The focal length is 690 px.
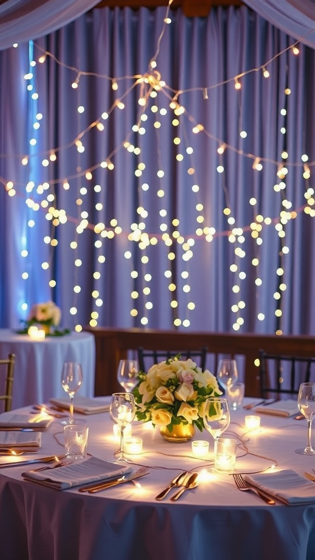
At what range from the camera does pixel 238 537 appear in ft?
4.98

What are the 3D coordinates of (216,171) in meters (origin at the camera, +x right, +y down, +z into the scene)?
(0.48, -0.87, 5.53)

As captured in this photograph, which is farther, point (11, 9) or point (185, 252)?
point (185, 252)

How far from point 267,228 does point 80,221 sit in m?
1.52

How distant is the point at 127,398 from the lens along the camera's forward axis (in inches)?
71.3

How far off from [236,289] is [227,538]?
4.06 metres

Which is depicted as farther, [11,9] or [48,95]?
[48,95]

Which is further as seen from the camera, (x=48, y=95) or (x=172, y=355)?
(x=48, y=95)

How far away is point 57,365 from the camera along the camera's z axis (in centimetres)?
409

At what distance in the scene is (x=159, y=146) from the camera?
18.3 feet

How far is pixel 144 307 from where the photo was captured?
18.6ft

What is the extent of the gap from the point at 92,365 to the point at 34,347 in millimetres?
504

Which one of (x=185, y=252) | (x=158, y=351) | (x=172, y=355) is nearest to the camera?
(x=172, y=355)

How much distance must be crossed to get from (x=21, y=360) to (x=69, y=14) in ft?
6.69

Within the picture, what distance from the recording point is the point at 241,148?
5492mm

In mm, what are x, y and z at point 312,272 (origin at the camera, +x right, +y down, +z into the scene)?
(1218, -62, 5406)

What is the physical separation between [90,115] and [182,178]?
929 mm

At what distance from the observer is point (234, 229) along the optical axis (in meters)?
5.48

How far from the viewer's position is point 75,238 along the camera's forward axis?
18.6 feet

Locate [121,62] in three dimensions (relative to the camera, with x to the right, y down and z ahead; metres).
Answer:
(-0.29, -1.76, 5.56)

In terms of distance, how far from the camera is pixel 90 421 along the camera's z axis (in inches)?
91.2

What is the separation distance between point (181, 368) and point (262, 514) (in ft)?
2.05

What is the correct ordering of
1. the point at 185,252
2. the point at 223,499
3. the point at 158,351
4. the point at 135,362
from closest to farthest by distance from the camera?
the point at 223,499 → the point at 135,362 → the point at 158,351 → the point at 185,252
